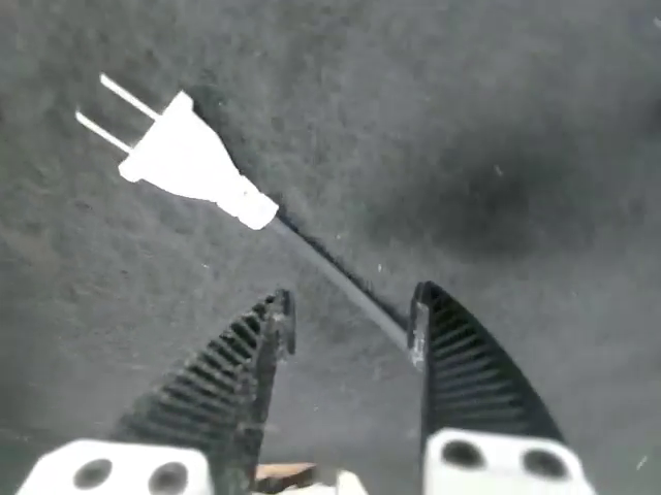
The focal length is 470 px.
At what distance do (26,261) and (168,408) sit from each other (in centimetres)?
10.5

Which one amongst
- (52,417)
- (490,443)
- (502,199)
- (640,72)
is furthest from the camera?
(52,417)

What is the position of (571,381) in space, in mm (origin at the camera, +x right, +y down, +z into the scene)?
(92, 52, 175)

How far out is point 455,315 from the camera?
0.373 ft

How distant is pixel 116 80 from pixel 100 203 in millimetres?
41

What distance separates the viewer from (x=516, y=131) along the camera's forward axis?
0.117m

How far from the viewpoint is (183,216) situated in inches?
5.61

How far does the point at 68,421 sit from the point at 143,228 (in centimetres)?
13.7

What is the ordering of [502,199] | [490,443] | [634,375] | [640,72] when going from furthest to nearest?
[634,375]
[502,199]
[640,72]
[490,443]

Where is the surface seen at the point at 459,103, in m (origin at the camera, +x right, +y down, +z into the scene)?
(0.033, -0.033, 0.114)

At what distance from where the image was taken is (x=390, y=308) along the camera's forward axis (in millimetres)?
160

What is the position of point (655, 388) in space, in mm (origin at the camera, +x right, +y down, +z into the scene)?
(122, 55, 173)

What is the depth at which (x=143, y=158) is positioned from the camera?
0.406 ft

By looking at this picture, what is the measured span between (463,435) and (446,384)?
0.015 metres

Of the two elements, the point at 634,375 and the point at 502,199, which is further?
the point at 634,375

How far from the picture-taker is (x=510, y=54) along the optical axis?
4.17 inches

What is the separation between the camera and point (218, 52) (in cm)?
11.1

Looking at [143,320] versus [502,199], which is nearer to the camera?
[502,199]

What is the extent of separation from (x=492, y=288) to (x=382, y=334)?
0.136 feet

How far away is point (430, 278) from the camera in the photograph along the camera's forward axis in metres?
0.150

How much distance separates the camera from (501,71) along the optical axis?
0.108m

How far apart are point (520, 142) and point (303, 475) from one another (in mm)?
196

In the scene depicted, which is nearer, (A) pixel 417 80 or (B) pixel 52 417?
(A) pixel 417 80
